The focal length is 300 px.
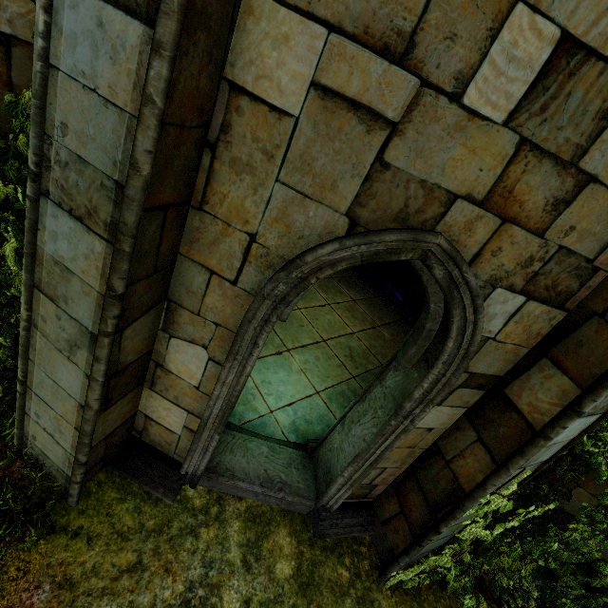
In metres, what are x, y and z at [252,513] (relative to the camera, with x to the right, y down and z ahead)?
(-0.69, 2.79, 4.05)

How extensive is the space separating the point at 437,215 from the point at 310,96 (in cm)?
109

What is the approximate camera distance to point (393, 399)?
3244mm

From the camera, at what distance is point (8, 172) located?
2.86m

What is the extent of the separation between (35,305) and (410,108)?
3.10 m

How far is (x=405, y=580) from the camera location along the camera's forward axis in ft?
12.8

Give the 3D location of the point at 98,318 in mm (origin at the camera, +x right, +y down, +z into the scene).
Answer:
(-1495, 107, 2209)

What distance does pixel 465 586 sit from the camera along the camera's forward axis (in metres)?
4.11

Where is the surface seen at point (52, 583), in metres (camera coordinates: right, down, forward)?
(-2.38, 2.65, 2.88)

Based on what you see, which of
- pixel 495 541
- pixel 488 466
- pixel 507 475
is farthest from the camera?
pixel 495 541

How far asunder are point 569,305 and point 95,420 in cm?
426

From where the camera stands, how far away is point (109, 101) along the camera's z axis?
1625 mm

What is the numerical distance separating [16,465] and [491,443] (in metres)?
5.11

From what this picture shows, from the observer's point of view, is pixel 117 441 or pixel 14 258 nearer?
pixel 14 258

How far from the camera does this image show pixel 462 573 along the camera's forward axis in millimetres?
3658

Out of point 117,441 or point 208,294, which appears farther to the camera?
point 117,441

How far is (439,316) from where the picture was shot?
270cm

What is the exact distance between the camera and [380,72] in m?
1.69

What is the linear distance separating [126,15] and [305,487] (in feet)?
16.1

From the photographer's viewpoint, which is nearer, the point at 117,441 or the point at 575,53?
the point at 575,53

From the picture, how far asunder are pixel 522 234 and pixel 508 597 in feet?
17.1

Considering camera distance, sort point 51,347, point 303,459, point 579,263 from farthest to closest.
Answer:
1. point 303,459
2. point 51,347
3. point 579,263

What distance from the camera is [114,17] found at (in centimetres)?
147
